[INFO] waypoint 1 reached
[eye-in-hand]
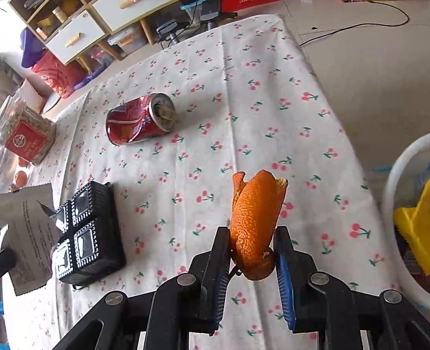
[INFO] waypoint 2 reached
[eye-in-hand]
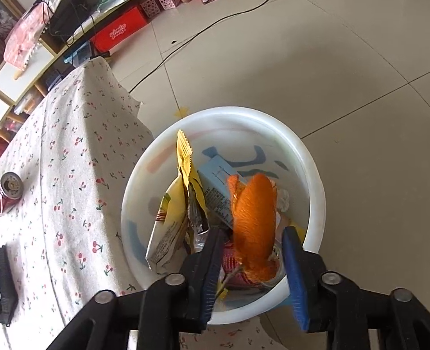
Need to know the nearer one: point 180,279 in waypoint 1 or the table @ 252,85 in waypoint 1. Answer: point 180,279 in waypoint 1
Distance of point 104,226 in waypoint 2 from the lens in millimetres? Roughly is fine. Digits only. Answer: 217
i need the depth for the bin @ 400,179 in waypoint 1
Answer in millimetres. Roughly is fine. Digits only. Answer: 177
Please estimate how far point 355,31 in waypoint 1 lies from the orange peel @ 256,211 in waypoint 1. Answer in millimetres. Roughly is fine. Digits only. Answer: 885
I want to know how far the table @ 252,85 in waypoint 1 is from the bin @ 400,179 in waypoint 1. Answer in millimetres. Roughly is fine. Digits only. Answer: 193
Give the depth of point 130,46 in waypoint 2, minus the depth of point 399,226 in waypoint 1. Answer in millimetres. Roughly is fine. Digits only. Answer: 777
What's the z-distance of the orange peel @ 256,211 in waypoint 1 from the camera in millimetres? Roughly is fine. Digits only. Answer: 110
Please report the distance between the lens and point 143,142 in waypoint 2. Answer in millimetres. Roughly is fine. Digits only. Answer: 455
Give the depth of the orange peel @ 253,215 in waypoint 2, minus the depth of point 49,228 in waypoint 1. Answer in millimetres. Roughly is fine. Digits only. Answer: -70
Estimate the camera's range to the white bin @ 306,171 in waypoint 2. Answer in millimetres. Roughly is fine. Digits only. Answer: 165
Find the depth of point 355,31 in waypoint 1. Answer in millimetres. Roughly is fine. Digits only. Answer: 641
